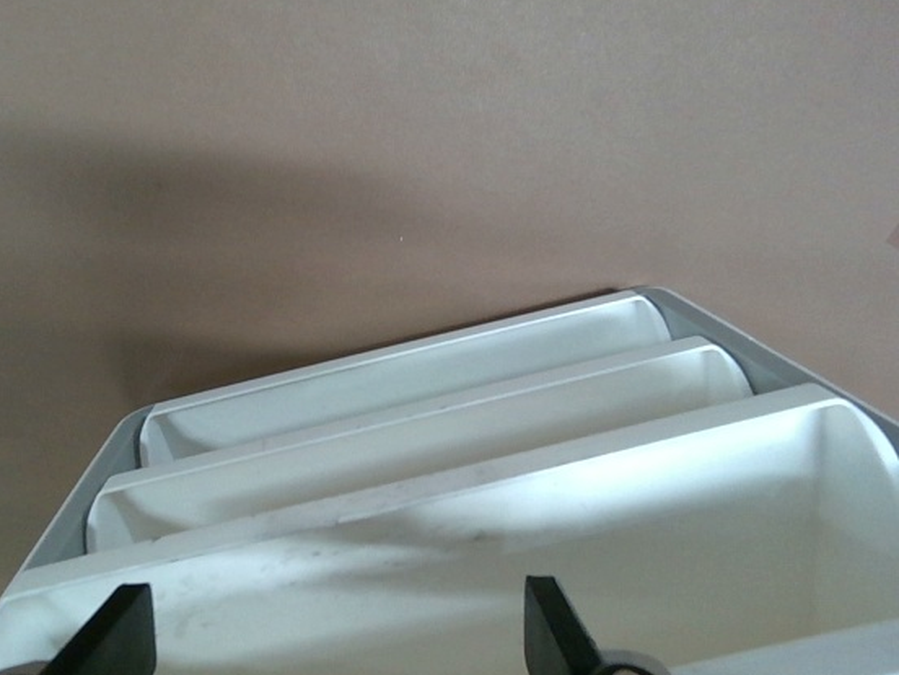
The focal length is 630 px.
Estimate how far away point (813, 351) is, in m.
0.347
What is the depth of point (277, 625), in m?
0.194
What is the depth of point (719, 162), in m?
0.301
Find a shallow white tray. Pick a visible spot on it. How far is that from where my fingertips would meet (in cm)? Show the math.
Where the fingertips would meet: pixel (343, 593), depth: about 16.4 cm
Shallow white tray: pixel (600, 326), depth: about 30.4 cm
Forward = object depth - fingertip depth = 30.4 - 16.4 = 14.0 cm
Right of the fingertips: about 11.5 cm
Down from the fingertips: about -7.5 cm
Straight-line distance = sqrt(forward^2 + right^2 + down^2) = sqrt(14.0^2 + 11.5^2 + (-7.5)^2) = 19.6 cm
